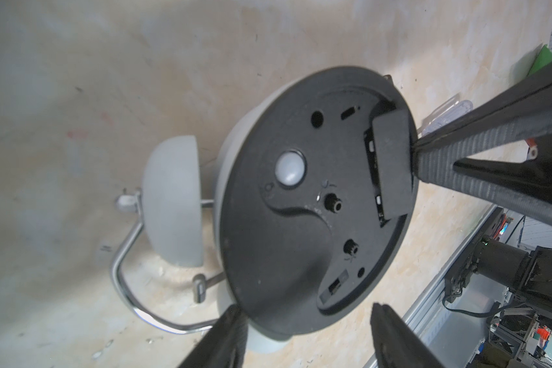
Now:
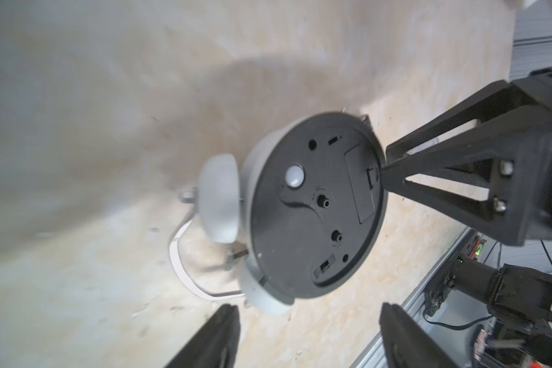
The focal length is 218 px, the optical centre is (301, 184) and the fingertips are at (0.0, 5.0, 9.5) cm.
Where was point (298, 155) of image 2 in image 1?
[295, 136]
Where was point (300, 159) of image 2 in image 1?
[299, 142]
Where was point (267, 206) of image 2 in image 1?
[245, 219]
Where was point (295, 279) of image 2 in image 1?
[293, 312]
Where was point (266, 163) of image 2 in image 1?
[243, 151]
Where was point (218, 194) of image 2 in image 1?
[168, 201]
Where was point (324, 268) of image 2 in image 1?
[333, 289]
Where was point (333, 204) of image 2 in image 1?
[347, 206]
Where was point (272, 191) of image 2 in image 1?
[254, 194]
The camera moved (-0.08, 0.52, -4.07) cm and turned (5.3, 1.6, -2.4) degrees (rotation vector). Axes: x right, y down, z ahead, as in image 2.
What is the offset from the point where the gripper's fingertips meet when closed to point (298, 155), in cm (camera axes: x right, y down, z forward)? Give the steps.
Same point in image 1: (295, 136)
Lens distortion: small
Without the rotation = (295, 136) rotated by (-5.3, -1.6, 2.4) degrees = (291, 156)
Disparity in x = 291 − 298 = -7 px, too small to triangulate
Depth ≈ 11.5 cm
Right of the camera = (x − centre x) × depth / focal length = (298 − 301) × 11.5 / 218 = -0.2 cm
Down from the camera = (y − centre y) × depth / focal length = (155 − 184) × 11.5 / 218 = -1.5 cm
Offset = (right, down, depth) − fingertips = (-0.2, -1.5, 11.5) − (0.0, 5.0, 9.5) = (-0.2, -6.5, 2.0) cm
If I closed now, would that point be between the fingertips? no
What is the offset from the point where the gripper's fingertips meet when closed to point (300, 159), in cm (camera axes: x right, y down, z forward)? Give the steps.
Same point in image 1: (299, 142)
Lens distortion: small
Without the rotation = (299, 142) rotated by (-5.3, -1.6, 2.4) degrees = (294, 162)
Disparity in x = 294 − 300 = -6 px, too small to triangulate
Depth ≈ 11.7 cm
Right of the camera = (x − centre x) × depth / focal length = (300 − 301) × 11.7 / 218 = -0.1 cm
Down from the camera = (y − centre y) × depth / focal length = (159 − 184) × 11.7 / 218 = -1.3 cm
Offset = (right, down, depth) − fingertips = (-0.1, -1.3, 11.7) − (0.0, 5.0, 9.5) = (-0.1, -6.3, 2.2) cm
If I closed now, would that point be between the fingertips? no
